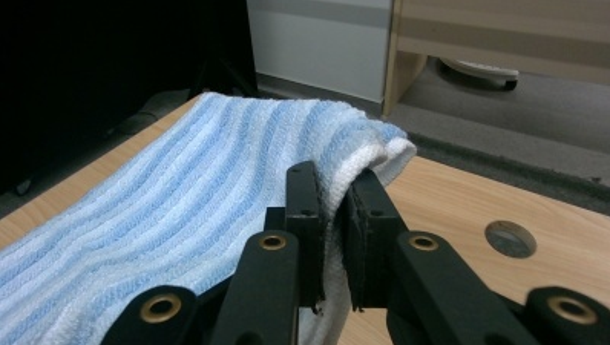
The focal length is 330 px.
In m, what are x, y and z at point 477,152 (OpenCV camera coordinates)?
(0.674, -0.078, 1.310)

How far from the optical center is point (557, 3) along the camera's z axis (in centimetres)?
102.2

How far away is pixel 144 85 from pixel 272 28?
2.075 feet

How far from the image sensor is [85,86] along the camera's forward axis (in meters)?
1.266

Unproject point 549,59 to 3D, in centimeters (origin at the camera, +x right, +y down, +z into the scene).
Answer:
(81.5, -37.9, 111.4)

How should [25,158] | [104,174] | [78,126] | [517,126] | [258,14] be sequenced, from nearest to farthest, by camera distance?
[104,174]
[25,158]
[78,126]
[517,126]
[258,14]

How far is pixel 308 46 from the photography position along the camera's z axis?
1.492 meters

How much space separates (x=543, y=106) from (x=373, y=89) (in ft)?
2.527

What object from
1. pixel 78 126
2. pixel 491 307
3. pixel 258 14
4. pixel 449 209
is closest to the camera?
pixel 491 307

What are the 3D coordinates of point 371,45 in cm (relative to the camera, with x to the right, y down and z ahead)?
(27.2, -51.9, 135.5)

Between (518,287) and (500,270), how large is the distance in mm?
20

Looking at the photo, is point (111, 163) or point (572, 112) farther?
point (572, 112)

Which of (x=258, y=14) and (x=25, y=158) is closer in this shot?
(x=25, y=158)

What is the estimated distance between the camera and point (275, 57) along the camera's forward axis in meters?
1.615

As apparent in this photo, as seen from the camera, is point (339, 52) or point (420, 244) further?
point (339, 52)

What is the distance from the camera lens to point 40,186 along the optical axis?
1338 mm

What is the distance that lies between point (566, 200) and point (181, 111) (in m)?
1.232

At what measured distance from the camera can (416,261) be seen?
6.3 centimetres

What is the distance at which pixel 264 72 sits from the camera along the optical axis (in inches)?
67.53

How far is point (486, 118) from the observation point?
146.0 cm

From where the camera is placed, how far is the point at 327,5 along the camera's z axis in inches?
52.55

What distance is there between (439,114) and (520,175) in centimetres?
44.0

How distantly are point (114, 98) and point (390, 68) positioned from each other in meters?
1.173
